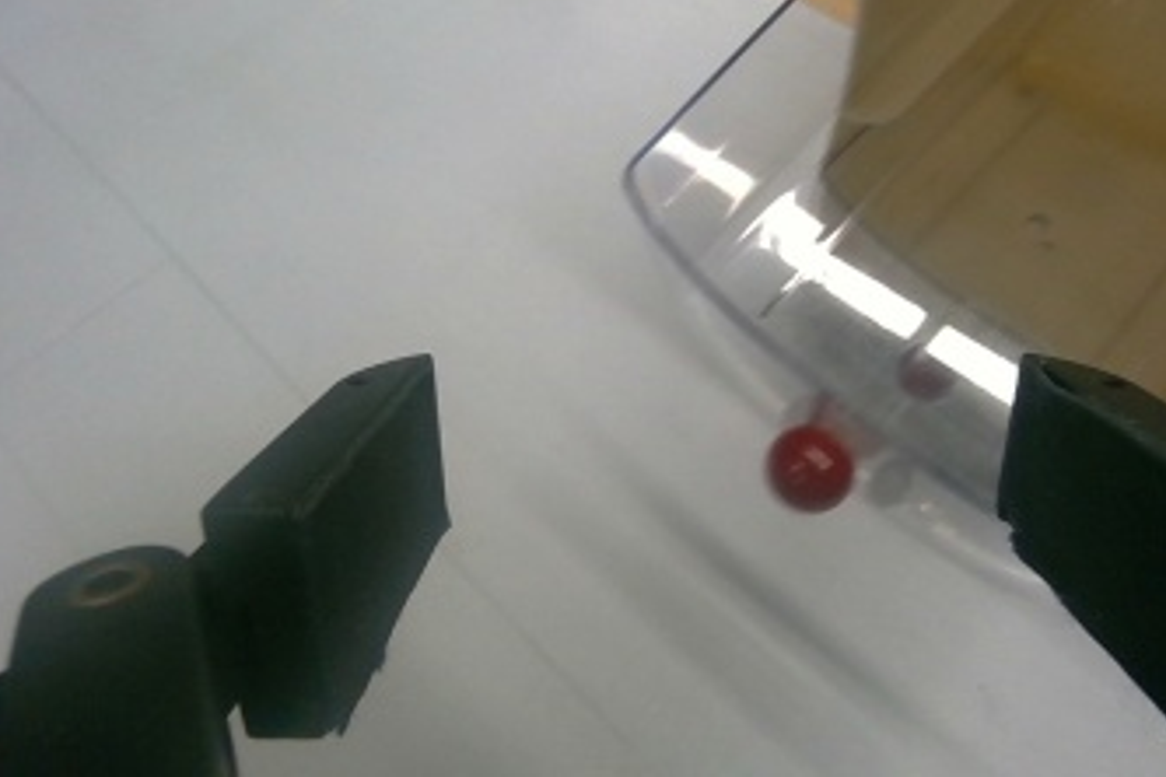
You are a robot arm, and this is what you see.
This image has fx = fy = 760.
estimated width of the small red ball @ 810,470 - 16 millimetres
the small red ball @ 810,470 camera depth - 143 millimetres
